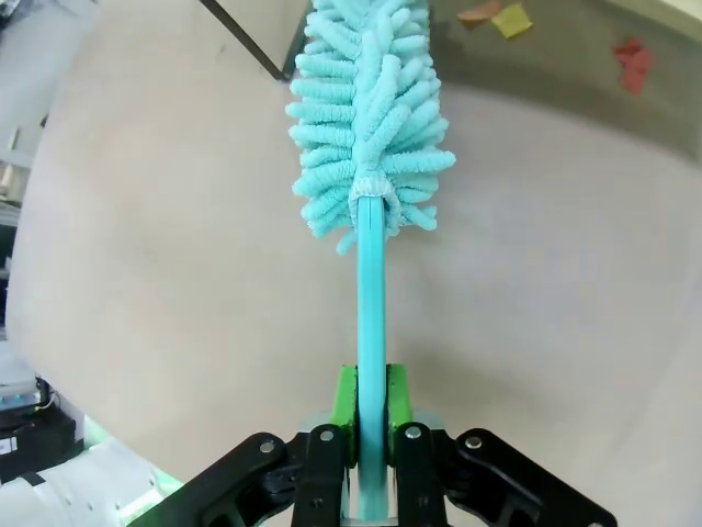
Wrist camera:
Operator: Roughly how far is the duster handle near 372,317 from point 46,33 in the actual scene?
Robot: Looks like 194.8 centimetres.
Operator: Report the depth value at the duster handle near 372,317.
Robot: The depth is 12.9 centimetres.
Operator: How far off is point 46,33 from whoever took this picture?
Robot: 110.9 centimetres from the camera.
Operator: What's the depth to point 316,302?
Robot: 30.2 centimetres or so.
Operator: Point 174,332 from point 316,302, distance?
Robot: They're about 14.4 centimetres apart.
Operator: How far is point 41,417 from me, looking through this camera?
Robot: 147.5 centimetres, roughly.
